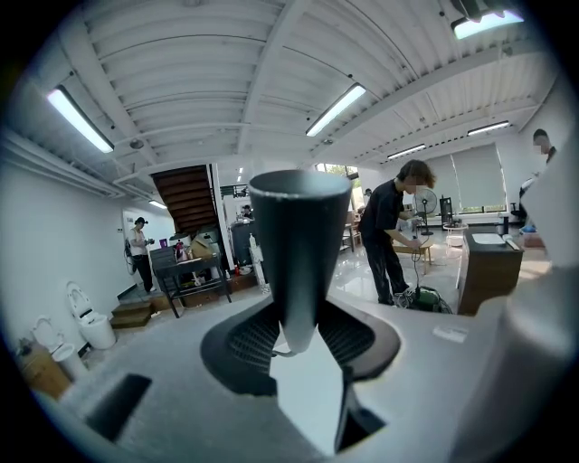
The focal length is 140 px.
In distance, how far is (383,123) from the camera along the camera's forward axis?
6.977 feet

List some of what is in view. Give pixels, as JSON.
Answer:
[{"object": "dark tapered handle", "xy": [298, 243]}]

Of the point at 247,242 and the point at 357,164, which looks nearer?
the point at 247,242

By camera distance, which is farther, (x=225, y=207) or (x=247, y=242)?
(x=225, y=207)

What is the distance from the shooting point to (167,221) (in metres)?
4.434

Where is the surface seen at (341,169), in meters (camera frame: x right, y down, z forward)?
(2.151, -2.718, 5.655)

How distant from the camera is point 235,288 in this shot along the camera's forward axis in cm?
240.8

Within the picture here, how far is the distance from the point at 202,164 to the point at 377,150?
4.673 metres

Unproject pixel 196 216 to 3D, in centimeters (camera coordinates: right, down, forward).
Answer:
(-286.0, -39.7, 354.3)

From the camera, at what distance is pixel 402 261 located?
7.514 feet

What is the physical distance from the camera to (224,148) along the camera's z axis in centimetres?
232.3

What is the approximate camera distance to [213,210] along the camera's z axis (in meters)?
3.662

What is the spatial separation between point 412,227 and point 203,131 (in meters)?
6.506

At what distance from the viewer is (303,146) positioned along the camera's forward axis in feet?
9.784

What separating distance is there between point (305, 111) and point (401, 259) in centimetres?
330.9

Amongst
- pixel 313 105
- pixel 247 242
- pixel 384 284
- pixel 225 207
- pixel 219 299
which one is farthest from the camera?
pixel 225 207

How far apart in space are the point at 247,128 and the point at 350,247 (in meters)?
3.834

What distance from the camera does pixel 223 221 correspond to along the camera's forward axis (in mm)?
2628
